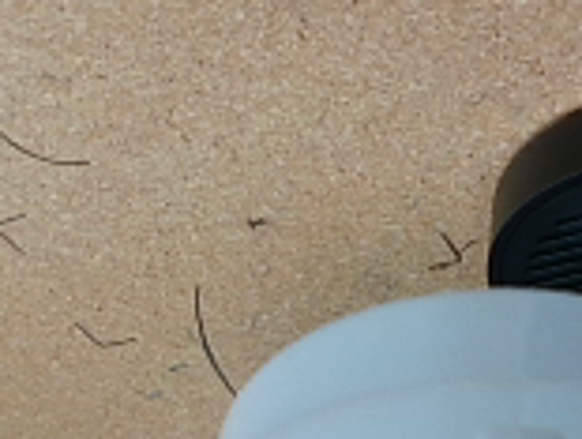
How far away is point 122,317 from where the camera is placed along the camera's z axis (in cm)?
50.2

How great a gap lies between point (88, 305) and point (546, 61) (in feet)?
0.78

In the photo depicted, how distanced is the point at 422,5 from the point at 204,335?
208 millimetres

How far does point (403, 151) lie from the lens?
1.291ft

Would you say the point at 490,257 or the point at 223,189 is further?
the point at 223,189

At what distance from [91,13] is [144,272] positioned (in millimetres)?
132

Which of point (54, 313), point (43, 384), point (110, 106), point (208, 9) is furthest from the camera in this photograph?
point (43, 384)

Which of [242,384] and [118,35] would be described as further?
[242,384]

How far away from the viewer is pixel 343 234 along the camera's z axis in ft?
1.42

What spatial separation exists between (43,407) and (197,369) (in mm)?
96

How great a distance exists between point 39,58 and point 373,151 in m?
0.11

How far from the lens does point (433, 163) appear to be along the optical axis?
39.5cm

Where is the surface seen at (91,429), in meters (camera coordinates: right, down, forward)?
(-0.100, 0.106, 0.584)

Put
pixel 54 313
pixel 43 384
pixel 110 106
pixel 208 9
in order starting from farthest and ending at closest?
pixel 43 384
pixel 54 313
pixel 110 106
pixel 208 9

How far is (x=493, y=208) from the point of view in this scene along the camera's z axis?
38.8 centimetres

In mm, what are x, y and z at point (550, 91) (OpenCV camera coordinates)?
(82, -41, 361)

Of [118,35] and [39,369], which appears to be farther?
[39,369]

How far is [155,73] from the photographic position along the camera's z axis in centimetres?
38.7

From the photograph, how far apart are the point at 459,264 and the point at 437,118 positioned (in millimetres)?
77

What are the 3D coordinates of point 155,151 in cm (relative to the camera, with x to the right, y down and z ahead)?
(-4.7, -2.4, 41.6)

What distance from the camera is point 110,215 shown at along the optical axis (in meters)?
0.45

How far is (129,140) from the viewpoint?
41.4cm

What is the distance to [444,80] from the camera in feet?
1.20
